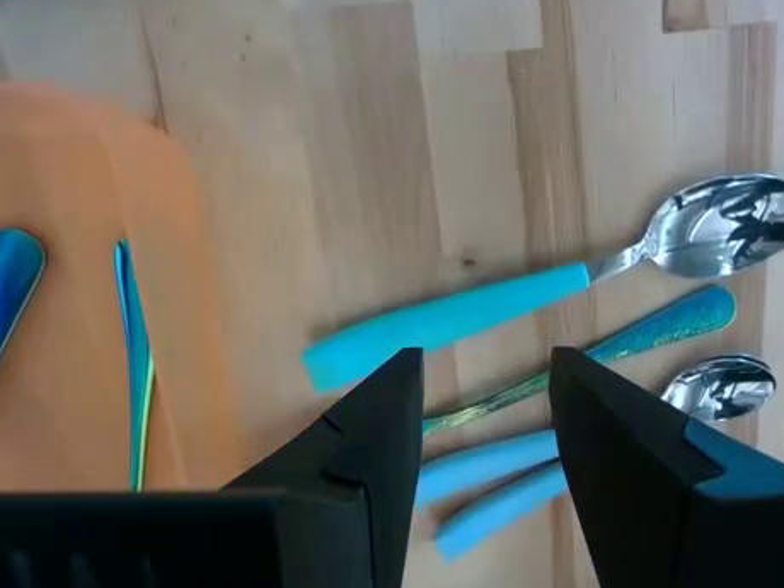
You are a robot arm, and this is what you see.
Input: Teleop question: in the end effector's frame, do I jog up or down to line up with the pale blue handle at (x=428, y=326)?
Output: Down
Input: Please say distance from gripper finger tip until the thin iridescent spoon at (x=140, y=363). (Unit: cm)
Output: Roughly 15.9 centimetres
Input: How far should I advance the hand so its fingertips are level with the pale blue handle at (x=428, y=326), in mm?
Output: Roughly 94 millimetres
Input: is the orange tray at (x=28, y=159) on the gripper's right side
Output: No
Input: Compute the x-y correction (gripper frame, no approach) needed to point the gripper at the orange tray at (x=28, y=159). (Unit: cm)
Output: Left: 15.2 centimetres and up: 3.0 centimetres
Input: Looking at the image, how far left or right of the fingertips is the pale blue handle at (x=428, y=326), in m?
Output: Left: 0.018 metres
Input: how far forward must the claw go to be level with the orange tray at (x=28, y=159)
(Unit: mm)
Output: Roughly 92 millimetres
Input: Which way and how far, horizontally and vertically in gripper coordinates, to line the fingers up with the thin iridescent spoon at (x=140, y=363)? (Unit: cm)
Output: Left: 12.6 centimetres and down: 4.5 centimetres
